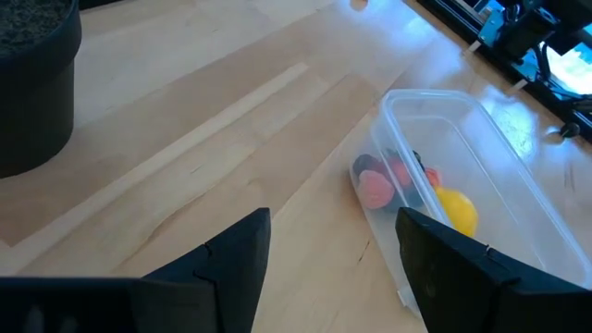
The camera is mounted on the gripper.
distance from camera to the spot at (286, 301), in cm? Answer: Its depth is about 20.9 centimetres.
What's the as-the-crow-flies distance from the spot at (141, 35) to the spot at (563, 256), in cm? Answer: Just about 39.8 centimetres.
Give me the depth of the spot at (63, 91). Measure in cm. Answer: It's about 15.8 centimetres away.
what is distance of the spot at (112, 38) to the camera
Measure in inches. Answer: 10.2 inches, roughly.
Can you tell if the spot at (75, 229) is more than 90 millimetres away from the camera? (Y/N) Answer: Y
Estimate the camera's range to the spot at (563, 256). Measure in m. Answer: It's about 0.224 metres away.
